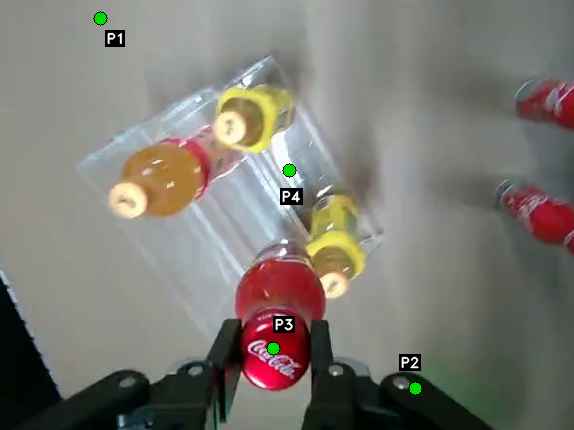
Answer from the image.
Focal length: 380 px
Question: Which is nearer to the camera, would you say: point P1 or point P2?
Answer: Point P2

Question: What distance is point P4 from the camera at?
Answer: About 57.1 centimeters

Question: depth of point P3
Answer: About 13.3 centimeters

